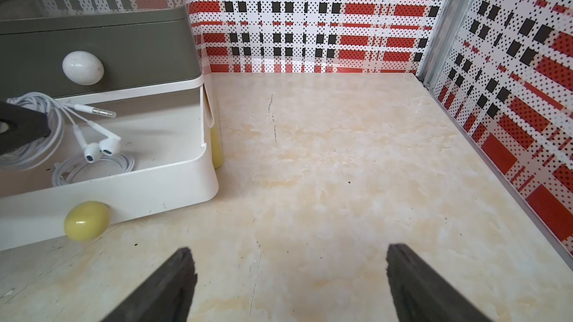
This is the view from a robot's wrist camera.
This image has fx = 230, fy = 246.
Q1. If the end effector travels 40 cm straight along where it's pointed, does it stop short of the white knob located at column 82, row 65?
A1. No.

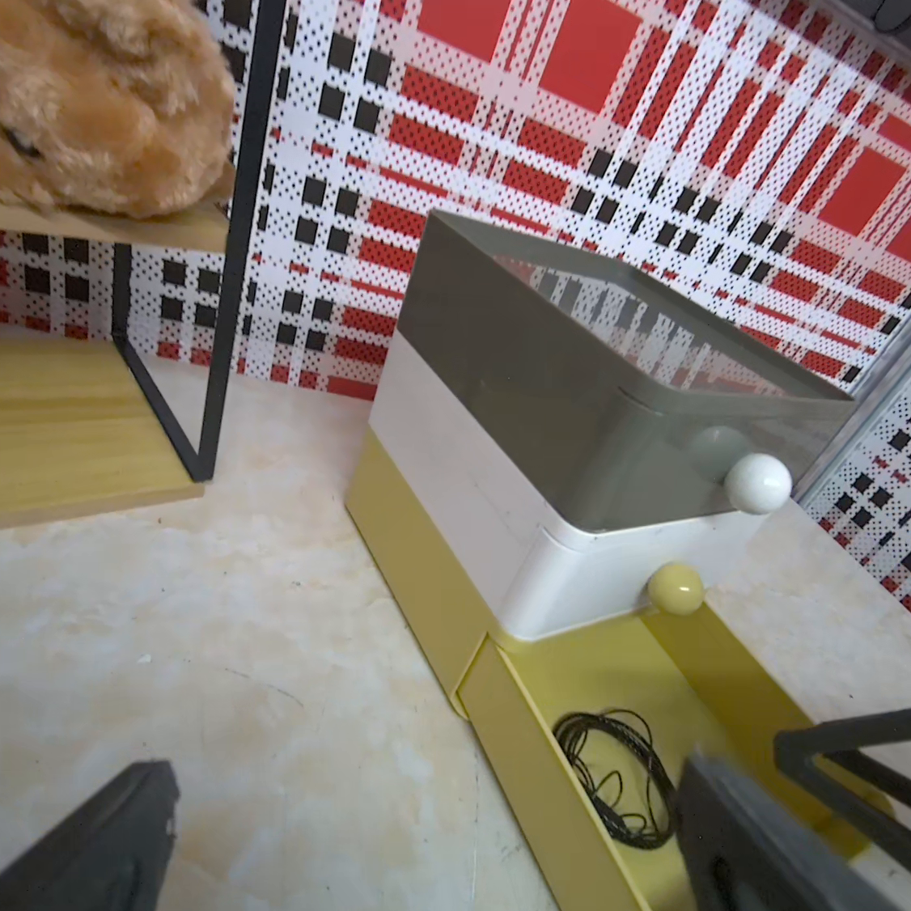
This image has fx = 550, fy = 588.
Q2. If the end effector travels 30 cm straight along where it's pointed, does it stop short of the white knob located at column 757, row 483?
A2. No.

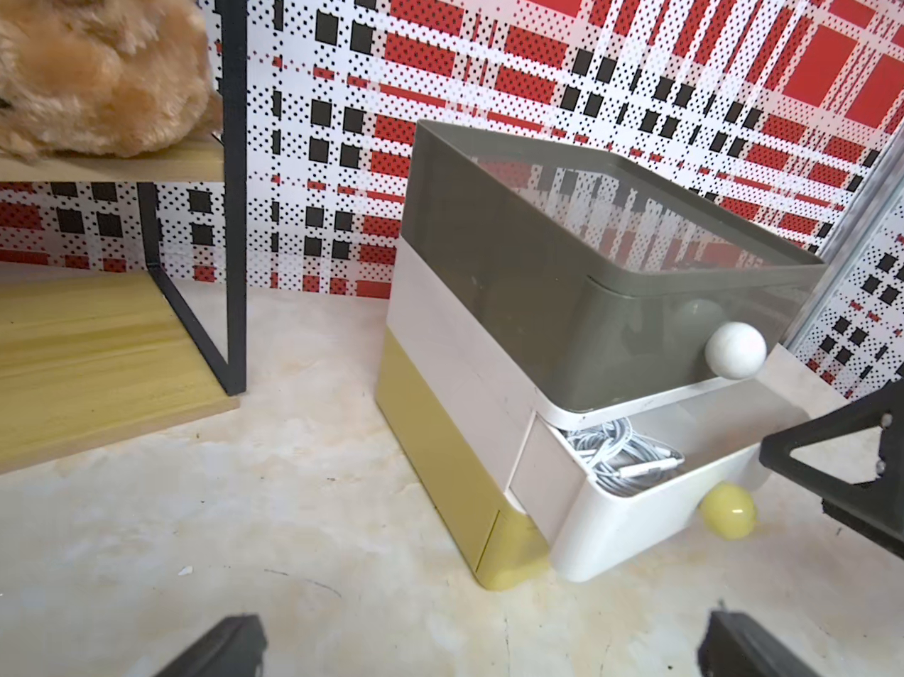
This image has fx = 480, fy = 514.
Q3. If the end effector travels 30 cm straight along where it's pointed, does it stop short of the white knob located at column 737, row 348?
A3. No.

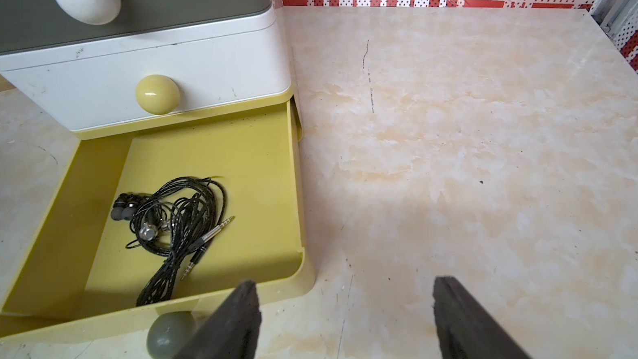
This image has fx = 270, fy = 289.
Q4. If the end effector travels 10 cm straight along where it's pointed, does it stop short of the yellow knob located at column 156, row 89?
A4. Yes.

